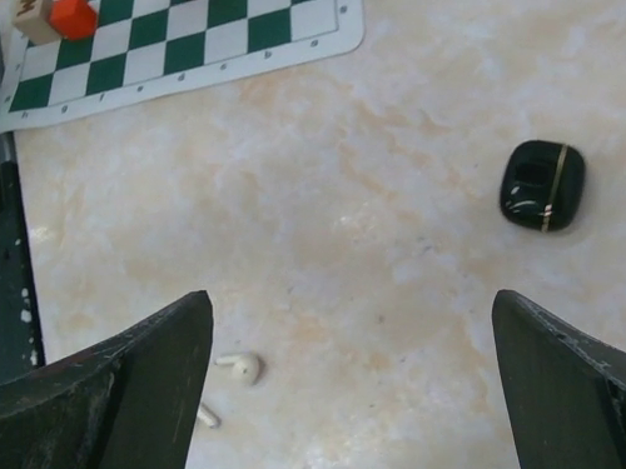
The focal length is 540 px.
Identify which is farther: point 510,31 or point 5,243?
point 5,243

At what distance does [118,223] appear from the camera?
16.16 inches

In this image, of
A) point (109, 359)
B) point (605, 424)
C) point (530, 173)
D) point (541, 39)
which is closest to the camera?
point (605, 424)

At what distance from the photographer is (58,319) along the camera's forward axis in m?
0.40

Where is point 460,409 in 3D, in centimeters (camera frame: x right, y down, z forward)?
(7.9, 9.4, 28.3)

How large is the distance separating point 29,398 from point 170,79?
40.0 cm

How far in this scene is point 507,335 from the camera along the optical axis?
0.13 metres

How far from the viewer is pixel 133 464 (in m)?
0.10

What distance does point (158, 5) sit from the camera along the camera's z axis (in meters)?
0.48

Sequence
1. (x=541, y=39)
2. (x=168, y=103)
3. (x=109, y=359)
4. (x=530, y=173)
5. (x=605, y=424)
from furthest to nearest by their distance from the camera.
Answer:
(x=168, y=103) → (x=541, y=39) → (x=530, y=173) → (x=109, y=359) → (x=605, y=424)

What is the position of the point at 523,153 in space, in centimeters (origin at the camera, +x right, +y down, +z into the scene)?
(12.1, -4.7, 30.0)

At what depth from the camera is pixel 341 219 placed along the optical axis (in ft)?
1.14

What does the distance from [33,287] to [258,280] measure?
18.2 cm

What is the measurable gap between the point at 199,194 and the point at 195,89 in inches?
3.71

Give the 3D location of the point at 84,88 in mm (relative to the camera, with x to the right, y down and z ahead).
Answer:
(-192, -124, 475)

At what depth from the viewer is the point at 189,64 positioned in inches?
17.49

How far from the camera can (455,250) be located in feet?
1.03

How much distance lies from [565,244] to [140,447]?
26.0 centimetres

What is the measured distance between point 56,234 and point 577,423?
0.41 metres

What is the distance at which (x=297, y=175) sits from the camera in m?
0.37

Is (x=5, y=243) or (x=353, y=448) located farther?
(x=5, y=243)

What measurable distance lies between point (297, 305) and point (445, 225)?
0.10 metres

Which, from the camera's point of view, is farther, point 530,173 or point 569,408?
point 530,173
